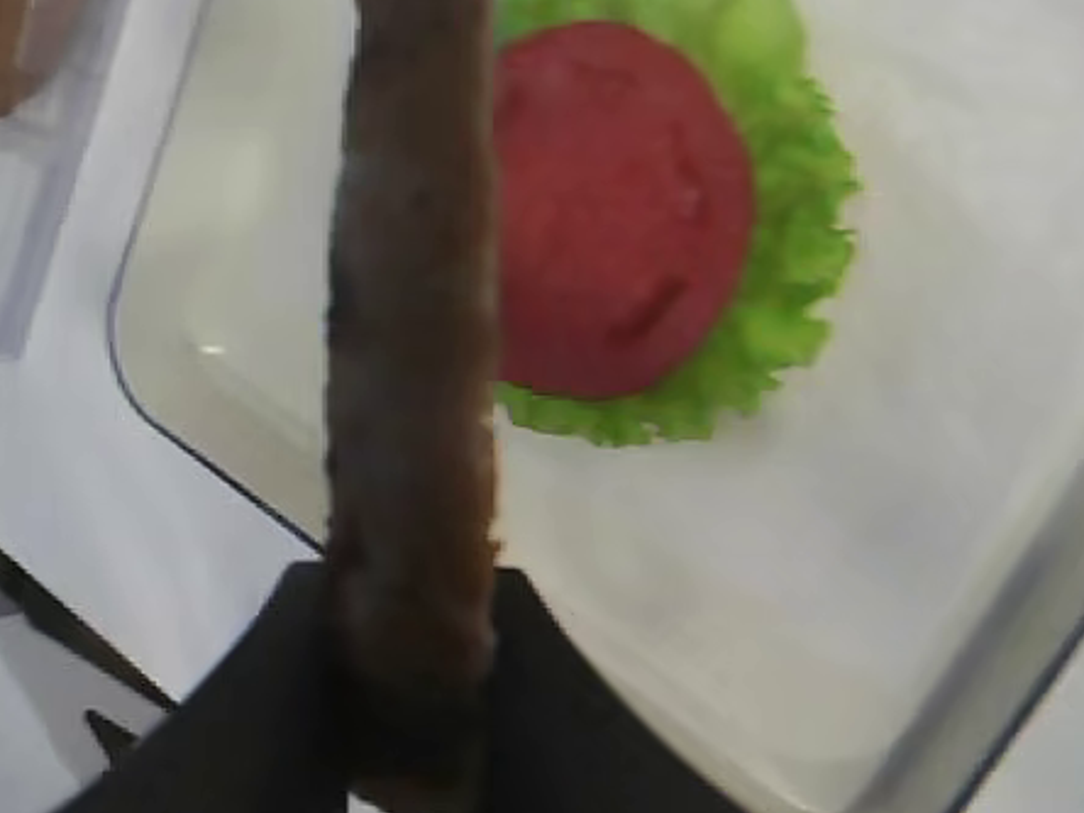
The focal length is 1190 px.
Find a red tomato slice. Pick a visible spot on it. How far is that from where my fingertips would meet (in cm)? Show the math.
Where the fingertips would meet: pixel (417, 627), depth ≈ 12.2 cm
Red tomato slice: pixel (628, 201), depth ≈ 26.4 cm
Forward = object depth − fingertip depth = 26.4 − 12.2 = 14.2 cm
Right of the fingertips ≈ 4.6 cm
Down from the fingertips ≈ -6.6 cm
Total distance = √(forward² + right² + down²) = √(14.2² + 4.6² + (-6.6)²) = 16.3 cm
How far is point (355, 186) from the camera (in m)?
0.10
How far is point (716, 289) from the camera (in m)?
0.26
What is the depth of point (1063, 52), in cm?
24.5
